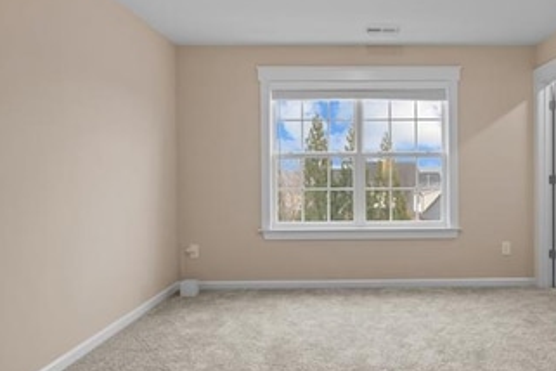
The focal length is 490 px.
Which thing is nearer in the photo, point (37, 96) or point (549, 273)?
point (37, 96)

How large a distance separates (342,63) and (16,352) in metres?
3.54

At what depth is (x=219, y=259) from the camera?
5076mm

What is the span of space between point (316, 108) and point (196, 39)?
4.33 ft

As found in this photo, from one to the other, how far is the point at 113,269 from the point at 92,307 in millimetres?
354

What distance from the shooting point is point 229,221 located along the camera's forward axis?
506 centimetres

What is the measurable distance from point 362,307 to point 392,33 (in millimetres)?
2474

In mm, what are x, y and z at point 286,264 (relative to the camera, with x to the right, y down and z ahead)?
(124, 797, 4997)

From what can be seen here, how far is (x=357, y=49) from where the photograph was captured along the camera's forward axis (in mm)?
4801

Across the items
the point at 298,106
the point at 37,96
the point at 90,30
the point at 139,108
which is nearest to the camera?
the point at 37,96

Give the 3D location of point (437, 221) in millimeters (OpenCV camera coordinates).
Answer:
(1682, 371, 4886)

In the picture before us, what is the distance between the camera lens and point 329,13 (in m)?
3.87

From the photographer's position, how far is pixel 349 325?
3.70 meters

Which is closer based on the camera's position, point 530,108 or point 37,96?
point 37,96

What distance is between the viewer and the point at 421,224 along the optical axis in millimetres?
4872

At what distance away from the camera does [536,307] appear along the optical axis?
3.88m

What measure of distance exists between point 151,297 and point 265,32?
8.38ft

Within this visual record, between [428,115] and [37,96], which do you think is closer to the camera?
[37,96]

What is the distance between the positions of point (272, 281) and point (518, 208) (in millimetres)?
2615

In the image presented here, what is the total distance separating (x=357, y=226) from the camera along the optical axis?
4946 mm

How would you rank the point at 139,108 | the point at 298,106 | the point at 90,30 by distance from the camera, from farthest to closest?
1. the point at 298,106
2. the point at 139,108
3. the point at 90,30

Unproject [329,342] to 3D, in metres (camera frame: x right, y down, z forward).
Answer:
(0.38, 1.08, 3.35)

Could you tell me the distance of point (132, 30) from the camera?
13.5ft
